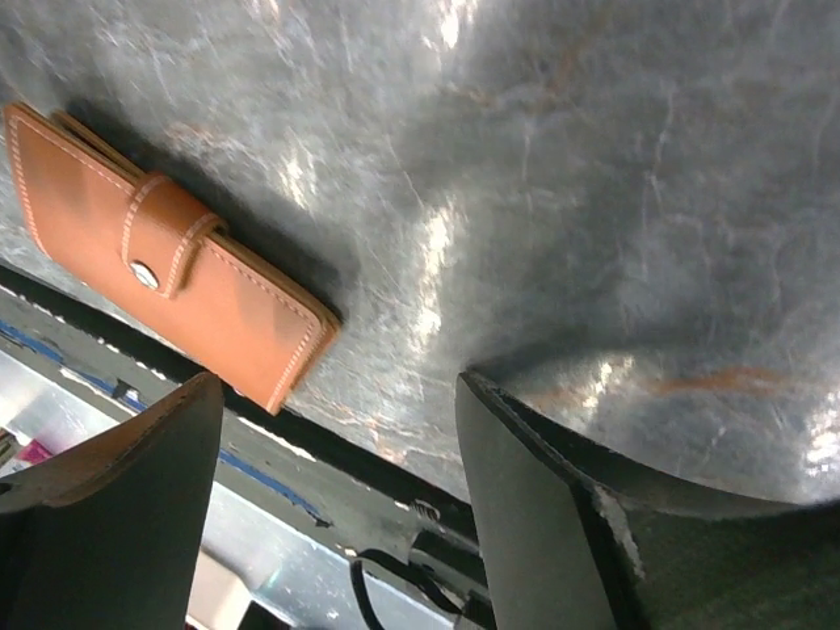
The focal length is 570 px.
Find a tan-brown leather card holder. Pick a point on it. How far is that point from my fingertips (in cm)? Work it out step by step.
Where the fingertips would meet: pixel (339, 382), depth ~ 14.9 cm
Tan-brown leather card holder: pixel (116, 222), depth ~ 15.7 cm
Ahead = object depth - fingertip depth = 15.7 - 14.9 = 0.8 cm
Right of the fingertips ~ -6.2 cm
Down from the fingertips ~ -4.3 cm
Distance = sqrt(ahead**2 + right**2 + down**2) = sqrt(0.8**2 + (-6.2)**2 + (-4.3)**2) = 7.6 cm
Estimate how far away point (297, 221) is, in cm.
14.3
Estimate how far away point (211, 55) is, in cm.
11.8
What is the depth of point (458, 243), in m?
0.119
